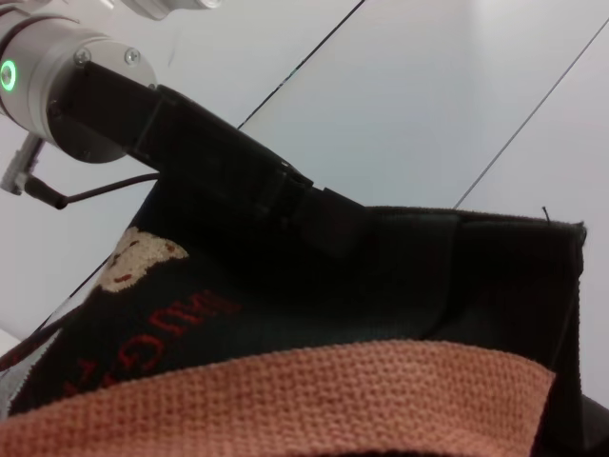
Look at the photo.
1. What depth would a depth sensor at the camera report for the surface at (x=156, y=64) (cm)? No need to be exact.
79 cm
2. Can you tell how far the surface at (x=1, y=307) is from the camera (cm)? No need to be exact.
78 cm
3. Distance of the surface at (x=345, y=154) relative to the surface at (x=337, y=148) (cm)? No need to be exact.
2 cm
